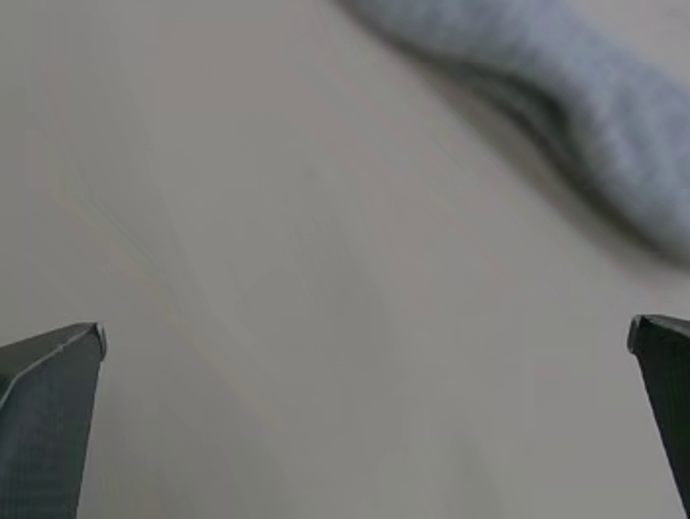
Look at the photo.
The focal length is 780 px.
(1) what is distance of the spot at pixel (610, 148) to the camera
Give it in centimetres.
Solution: About 24.6 cm from the camera.
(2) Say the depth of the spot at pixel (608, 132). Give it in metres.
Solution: Looks like 0.249 m.
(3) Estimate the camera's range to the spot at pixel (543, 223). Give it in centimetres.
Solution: Estimated at 21.5 cm.
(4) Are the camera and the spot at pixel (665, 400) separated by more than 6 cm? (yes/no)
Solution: Yes.
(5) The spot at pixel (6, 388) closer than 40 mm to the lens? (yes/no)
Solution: No.
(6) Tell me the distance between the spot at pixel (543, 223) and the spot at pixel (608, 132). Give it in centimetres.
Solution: Around 5.3 cm.
